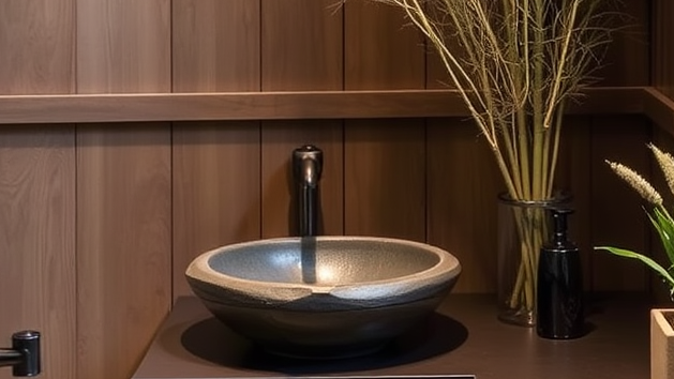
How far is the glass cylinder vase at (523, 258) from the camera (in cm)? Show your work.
Edge pixels: (532, 201), (530, 327)
Physical span ≈ 20.1 cm
Span in the image = √((532 - 530)² + (327 - 201)²) = 126 px
Focal length ≈ 1460 px
Depth = focal length · physical span / span in the image = 1460 · 20.1 / 126 = 232.9 cm
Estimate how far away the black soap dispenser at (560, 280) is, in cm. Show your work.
Edge pixels: (560, 202), (560, 340)
Physical span ≈ 20.8 cm
Span in the image = 340 - 202 = 138 px
Depth = focal length · physical span / span in the image = 1460 · 20.8 / 138 = 220.1 cm
